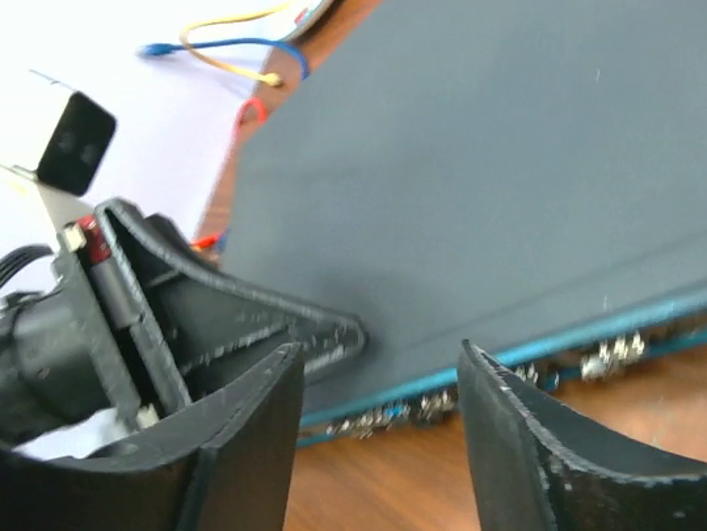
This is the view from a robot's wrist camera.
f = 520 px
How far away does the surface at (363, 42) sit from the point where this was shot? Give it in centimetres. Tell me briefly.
The depth of the surface at (363, 42) is 37.5 centimetres.

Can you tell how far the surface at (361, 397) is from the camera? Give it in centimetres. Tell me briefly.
The surface at (361, 397) has a depth from the camera of 24.6 centimetres.

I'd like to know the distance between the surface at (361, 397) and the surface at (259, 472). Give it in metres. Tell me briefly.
As the crow flies, the surface at (361, 397) to the surface at (259, 472) is 0.150 metres.

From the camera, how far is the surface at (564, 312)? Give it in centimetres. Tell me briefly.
The estimated depth of the surface at (564, 312) from the camera is 17.8 centimetres.

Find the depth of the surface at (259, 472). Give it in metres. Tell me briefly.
The z-distance from the camera to the surface at (259, 472) is 0.099 metres.

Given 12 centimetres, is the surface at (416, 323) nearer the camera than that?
No

